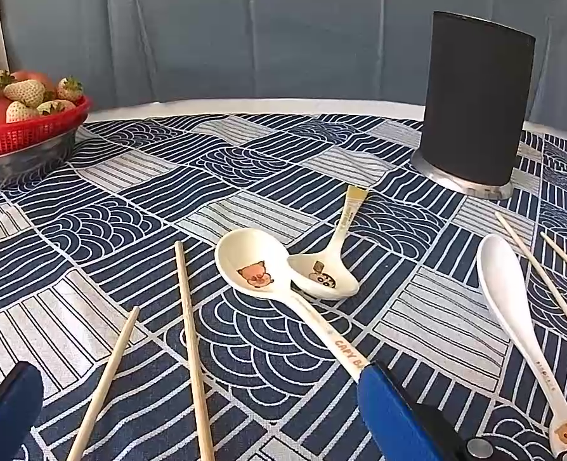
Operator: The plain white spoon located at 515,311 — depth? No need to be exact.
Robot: About 19 centimeters
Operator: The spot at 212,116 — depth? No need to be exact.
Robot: About 48 centimeters
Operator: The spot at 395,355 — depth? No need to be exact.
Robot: About 18 centimeters
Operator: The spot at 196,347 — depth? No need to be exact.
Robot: About 17 centimeters
